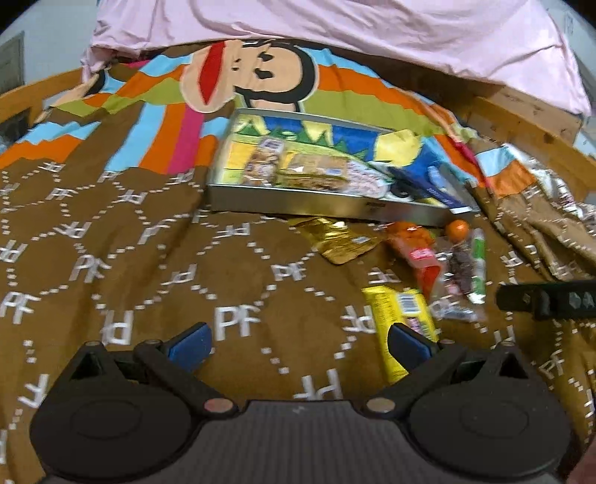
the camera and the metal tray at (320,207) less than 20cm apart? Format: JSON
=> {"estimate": false}
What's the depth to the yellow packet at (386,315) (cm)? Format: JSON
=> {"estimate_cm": 21.0}
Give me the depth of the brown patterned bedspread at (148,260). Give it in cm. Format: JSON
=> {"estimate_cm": 20.3}
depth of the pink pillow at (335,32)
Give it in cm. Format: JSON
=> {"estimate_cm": 50.6}
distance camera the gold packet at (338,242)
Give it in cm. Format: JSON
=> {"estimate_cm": 28.5}
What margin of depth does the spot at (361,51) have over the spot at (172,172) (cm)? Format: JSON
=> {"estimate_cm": 22.1}
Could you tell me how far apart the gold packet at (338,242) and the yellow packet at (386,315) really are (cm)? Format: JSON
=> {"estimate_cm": 10.2}
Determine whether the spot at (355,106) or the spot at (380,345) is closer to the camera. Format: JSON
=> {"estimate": "spot at (380,345)"}
